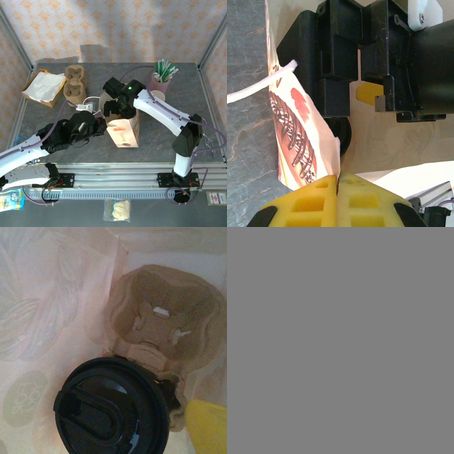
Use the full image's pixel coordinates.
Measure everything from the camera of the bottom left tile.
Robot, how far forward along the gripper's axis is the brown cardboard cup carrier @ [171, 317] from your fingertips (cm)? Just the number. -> 17.5
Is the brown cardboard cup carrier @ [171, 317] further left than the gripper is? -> No.
